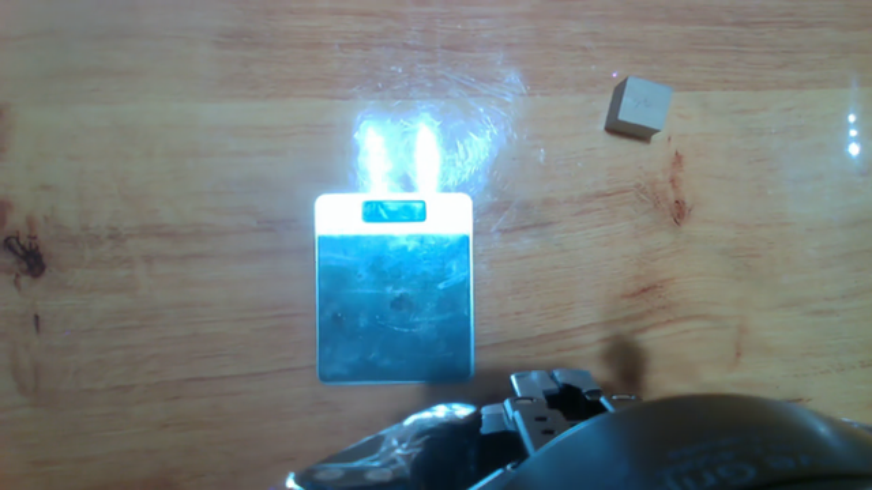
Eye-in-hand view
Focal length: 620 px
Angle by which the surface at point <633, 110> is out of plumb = 86°
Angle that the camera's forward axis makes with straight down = 2°
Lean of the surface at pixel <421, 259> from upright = 89°
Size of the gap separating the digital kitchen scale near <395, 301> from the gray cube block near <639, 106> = 103 mm
